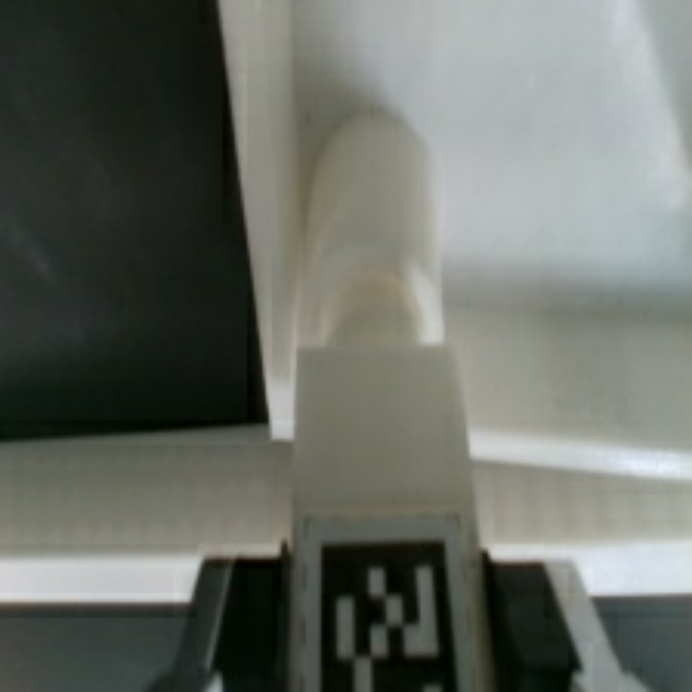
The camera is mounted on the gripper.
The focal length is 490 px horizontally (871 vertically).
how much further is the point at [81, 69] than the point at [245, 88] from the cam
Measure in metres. 0.033
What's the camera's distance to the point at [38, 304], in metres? 0.159
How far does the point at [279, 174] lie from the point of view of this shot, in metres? 0.102
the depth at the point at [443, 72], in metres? 0.112
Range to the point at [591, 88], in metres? 0.111
